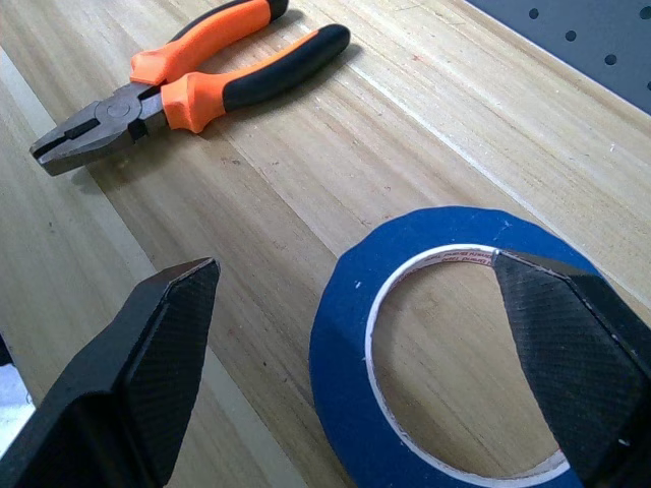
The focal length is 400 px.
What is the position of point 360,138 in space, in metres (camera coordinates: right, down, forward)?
(0.018, -0.050, 0.193)

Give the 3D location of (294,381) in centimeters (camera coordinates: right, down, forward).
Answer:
(-1.0, 4.7, 13.4)

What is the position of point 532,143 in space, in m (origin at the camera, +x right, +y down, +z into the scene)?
(0.105, -0.049, 0.198)

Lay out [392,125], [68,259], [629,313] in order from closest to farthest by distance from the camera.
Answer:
1. [629,313]
2. [68,259]
3. [392,125]

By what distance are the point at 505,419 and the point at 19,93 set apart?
0.258m

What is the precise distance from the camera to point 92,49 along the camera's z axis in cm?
21.6

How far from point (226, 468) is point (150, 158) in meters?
0.131

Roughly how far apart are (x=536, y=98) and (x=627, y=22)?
1.97 inches

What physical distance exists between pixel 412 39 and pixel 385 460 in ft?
0.736

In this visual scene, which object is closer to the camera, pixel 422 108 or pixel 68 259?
pixel 68 259

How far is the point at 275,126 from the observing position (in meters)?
0.193

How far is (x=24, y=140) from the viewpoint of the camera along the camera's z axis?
18.0 centimetres

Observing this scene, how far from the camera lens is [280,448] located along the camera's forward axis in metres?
0.123

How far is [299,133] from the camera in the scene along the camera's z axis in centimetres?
19.2

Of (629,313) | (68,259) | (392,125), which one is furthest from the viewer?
(392,125)

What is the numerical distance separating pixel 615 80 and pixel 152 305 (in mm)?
257

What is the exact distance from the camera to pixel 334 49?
208 mm

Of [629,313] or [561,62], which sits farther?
[561,62]

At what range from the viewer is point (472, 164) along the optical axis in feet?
0.619

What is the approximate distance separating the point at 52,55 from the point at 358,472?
0.817ft

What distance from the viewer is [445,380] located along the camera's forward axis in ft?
0.446

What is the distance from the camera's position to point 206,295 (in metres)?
0.093
